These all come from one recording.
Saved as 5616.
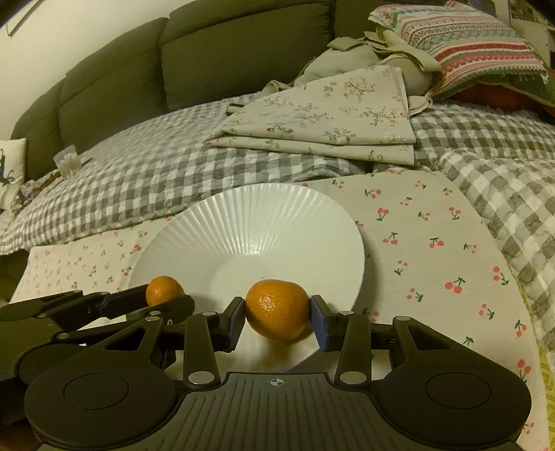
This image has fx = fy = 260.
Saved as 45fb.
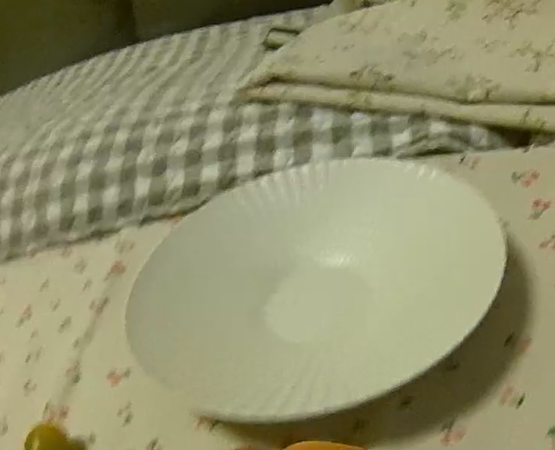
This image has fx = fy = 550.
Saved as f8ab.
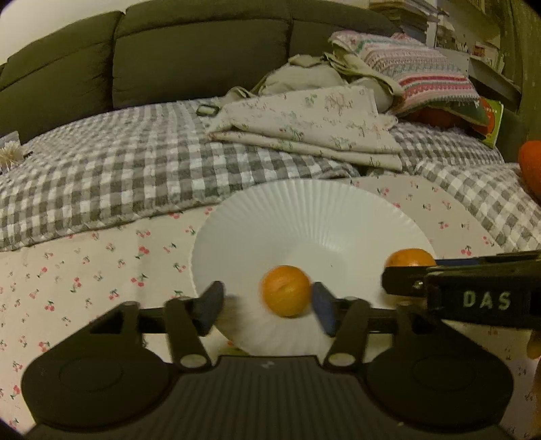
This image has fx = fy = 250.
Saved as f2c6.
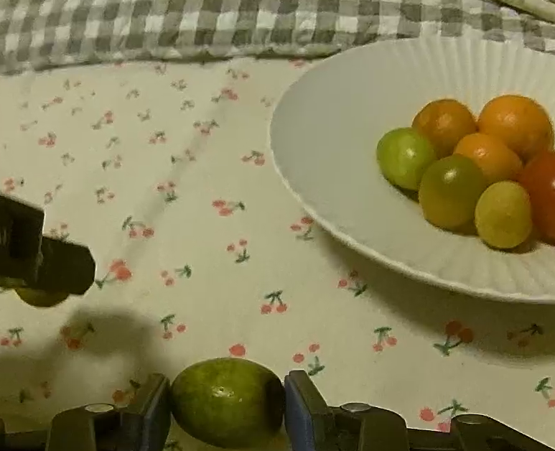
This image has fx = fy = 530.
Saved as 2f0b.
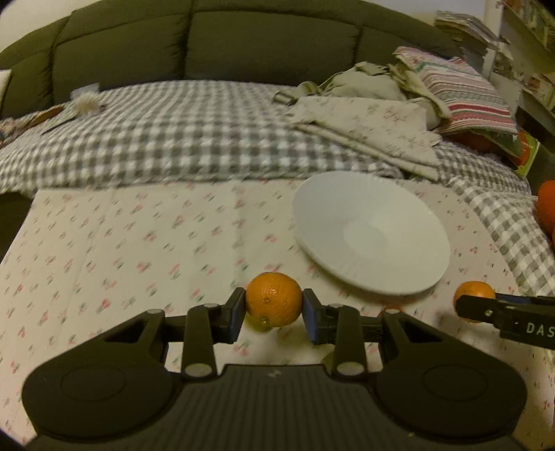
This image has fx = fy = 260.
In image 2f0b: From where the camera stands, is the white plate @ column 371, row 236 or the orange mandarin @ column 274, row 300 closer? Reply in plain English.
The orange mandarin, I think.

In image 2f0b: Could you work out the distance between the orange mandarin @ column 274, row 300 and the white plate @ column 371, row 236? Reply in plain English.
About 232mm, straight-line.

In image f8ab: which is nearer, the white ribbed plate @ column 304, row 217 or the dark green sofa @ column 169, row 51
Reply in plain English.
The white ribbed plate is closer to the camera.

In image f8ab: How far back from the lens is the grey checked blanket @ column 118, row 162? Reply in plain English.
It's roughly 290mm from the lens.

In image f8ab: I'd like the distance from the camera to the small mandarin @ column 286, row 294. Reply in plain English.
170mm, roughly.

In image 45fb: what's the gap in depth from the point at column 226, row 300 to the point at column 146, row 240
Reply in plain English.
The gap is 103mm.

